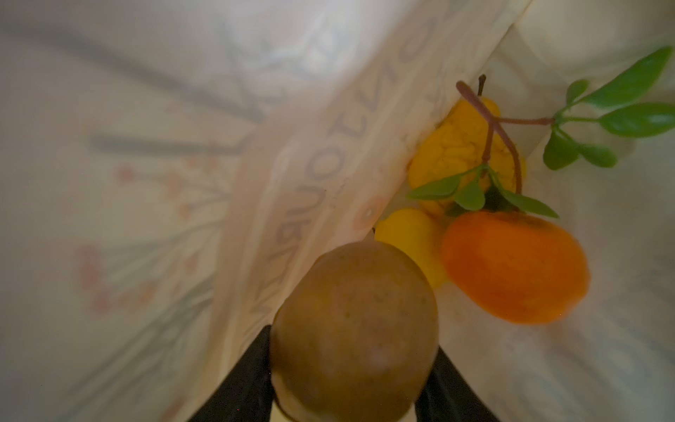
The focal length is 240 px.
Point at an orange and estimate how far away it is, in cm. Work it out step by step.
Position in the image: (514, 261)
Edge pixels: (501, 317), (528, 215)
Size in pixels = sqrt((528 - 501)**2 + (317 - 215)**2) = 106 px
Actual size ~ 5.0 cm
Depth = focal length * actual size / size in pixels = 240 * 5.0 / 106 = 11.3 cm
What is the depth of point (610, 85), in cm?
11.2
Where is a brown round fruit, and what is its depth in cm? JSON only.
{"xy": [354, 341], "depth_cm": 6.5}
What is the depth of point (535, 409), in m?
0.121
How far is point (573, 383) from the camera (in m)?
0.115
